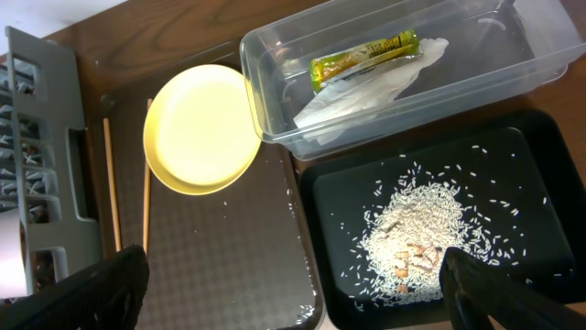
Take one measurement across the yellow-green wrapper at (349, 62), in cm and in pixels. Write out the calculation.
Physical size ≈ 13.2 cm
Edge pixels: (311, 77), (417, 38)
Size in the image = √((417 − 311)² + (77 − 38)²) = 113 px
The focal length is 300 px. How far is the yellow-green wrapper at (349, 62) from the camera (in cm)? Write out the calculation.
Distance from the camera = focal length × physical size ÷ size in the image = 300 × 13.2 ÷ 113 = 35.0 cm
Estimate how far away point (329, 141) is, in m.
0.34
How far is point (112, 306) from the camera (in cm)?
8.0
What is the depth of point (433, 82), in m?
0.36
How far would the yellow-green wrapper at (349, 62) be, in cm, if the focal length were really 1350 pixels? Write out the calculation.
Distance from the camera = focal length × physical size ÷ size in the image = 1350 × 13.2 ÷ 113 = 157.7 cm
